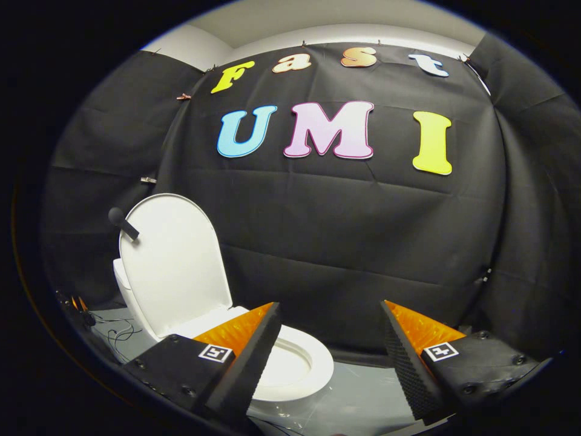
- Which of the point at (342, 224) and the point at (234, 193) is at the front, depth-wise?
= point at (342, 224)
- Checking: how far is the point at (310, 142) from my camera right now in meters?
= 0.736
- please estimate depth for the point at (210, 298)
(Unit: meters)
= 0.589
